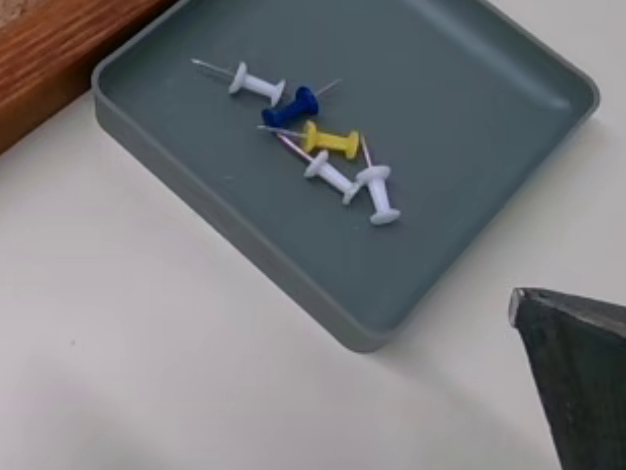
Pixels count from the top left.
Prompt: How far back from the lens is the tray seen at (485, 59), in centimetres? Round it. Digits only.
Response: 22

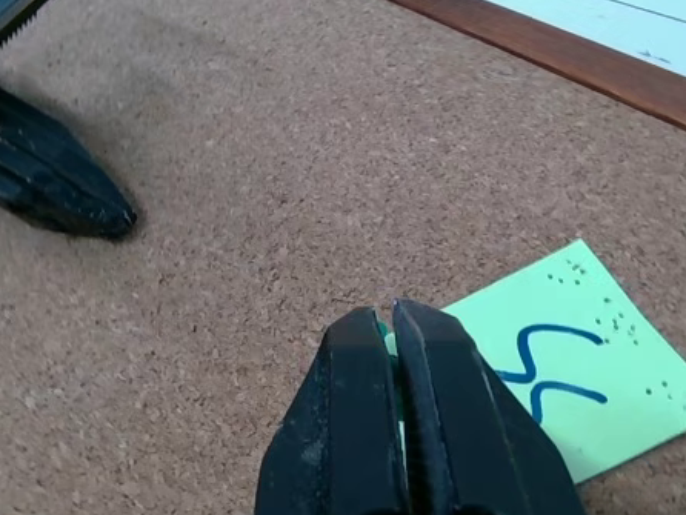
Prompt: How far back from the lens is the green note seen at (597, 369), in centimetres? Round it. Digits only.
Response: 14

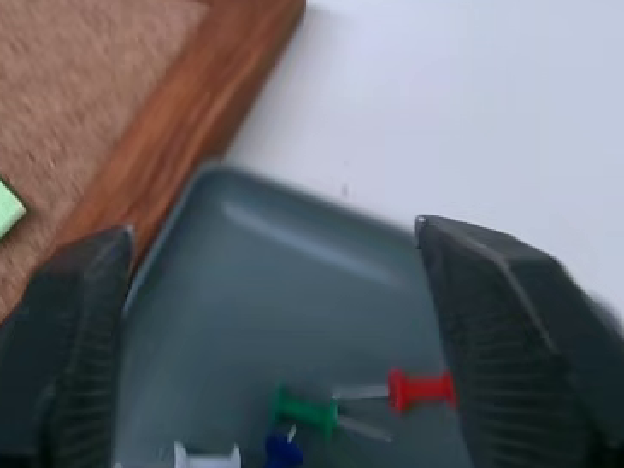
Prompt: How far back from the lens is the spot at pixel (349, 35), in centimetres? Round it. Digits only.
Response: 17

